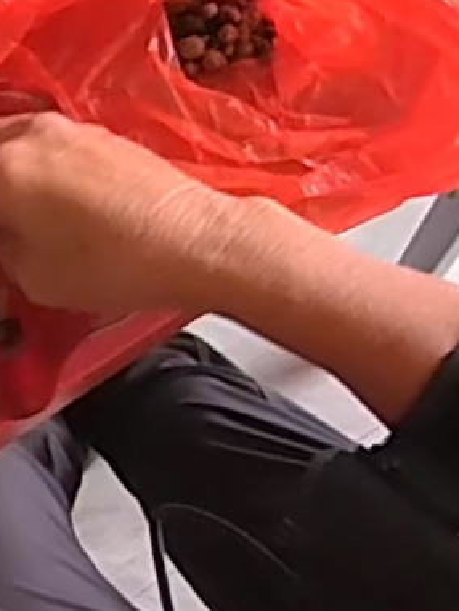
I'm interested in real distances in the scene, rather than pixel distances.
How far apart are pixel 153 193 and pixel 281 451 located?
0.947 feet

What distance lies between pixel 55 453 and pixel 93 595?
0.137 meters

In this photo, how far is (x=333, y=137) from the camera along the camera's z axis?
1.387 ft

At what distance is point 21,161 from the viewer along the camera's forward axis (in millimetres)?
325

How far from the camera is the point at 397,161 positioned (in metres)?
0.425

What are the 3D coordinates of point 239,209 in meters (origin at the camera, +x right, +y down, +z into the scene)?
(0.003, -0.033, 0.334)

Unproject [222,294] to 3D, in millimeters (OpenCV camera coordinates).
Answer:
(-3, -4, 323)

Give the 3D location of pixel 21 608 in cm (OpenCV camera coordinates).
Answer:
(-10.4, 15.1, 49.4)

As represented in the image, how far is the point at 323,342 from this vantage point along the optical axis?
324 mm

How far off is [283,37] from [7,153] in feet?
0.579

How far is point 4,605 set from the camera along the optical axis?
49.3 centimetres

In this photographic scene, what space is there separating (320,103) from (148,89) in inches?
3.14

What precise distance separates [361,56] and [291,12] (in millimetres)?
42

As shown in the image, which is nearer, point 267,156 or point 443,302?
point 443,302

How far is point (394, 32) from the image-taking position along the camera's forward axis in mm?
433

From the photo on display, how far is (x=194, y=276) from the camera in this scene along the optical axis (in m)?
0.322

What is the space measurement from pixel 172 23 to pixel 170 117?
0.173ft

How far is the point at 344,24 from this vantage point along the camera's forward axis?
450mm

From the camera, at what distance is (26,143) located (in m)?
0.329

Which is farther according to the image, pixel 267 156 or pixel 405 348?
pixel 267 156
